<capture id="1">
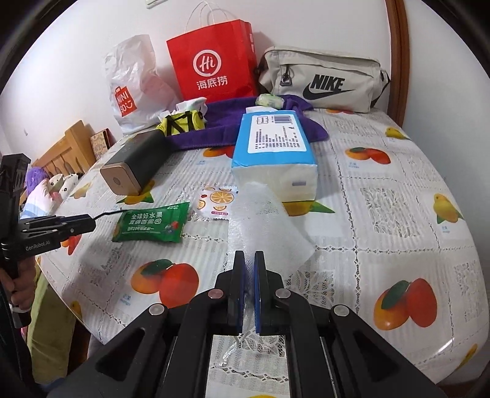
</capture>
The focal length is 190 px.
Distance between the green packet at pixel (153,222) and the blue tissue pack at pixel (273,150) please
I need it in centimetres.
Roughly 17 cm.
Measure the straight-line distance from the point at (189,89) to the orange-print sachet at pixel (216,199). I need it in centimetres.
approx 46 cm
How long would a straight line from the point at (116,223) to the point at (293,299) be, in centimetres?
Just about 27 cm.
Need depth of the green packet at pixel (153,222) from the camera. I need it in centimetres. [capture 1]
Roughly 21 cm.
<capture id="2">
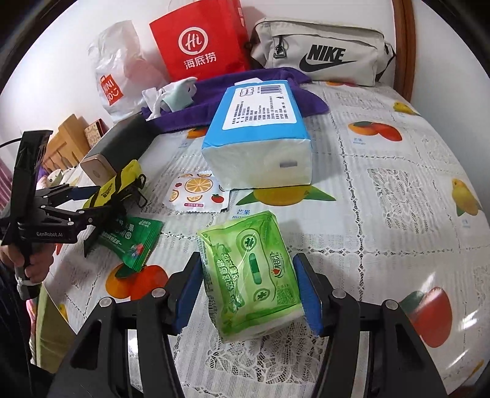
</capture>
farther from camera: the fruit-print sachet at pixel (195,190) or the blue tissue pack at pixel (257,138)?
The fruit-print sachet is farther.
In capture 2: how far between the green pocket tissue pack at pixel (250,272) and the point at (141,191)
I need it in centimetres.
19 cm
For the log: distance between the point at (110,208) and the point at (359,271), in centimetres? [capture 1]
Approximately 37 cm.
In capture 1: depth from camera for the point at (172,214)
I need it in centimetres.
Estimated at 22 cm.
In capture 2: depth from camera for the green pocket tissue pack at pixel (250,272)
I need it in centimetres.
The green pocket tissue pack at pixel (250,272) sits about 10 cm away.
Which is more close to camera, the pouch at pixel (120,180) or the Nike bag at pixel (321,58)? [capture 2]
Pretty sure it's the pouch.
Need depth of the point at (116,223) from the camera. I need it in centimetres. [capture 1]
Roughly 24 cm.
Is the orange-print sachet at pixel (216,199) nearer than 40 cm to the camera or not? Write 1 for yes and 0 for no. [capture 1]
1
